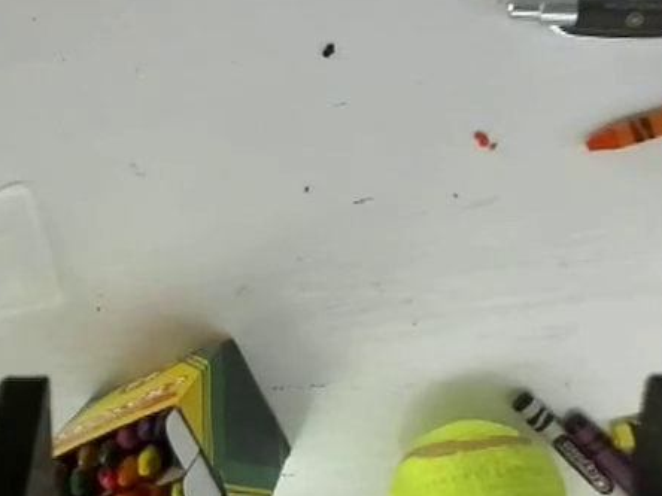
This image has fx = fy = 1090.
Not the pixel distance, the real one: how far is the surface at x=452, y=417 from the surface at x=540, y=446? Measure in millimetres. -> 35 mm
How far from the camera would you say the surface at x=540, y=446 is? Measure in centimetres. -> 45.8 cm
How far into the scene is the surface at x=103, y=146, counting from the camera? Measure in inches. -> 17.7 in
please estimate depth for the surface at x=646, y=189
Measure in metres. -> 0.431 m
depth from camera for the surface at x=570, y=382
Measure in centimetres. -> 45.1 cm
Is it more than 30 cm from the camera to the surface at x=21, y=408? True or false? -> false
